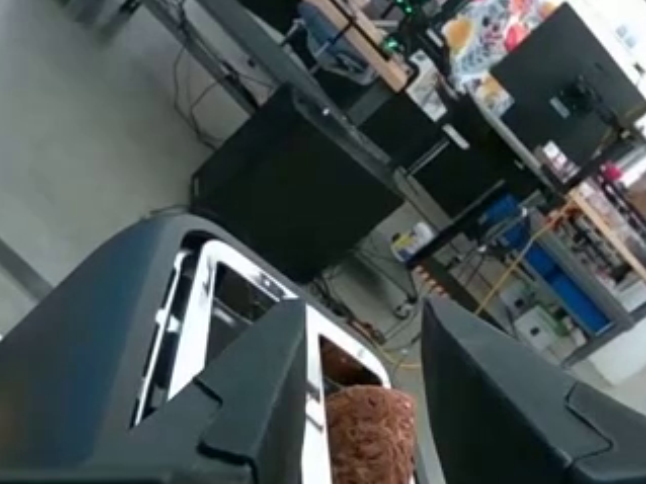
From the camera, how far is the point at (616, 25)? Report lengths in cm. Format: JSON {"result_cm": 345.6}
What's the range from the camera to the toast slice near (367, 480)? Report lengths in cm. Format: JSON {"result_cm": 19.6}
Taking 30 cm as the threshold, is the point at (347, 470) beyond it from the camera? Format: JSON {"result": false}
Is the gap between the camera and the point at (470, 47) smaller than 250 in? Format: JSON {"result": true}
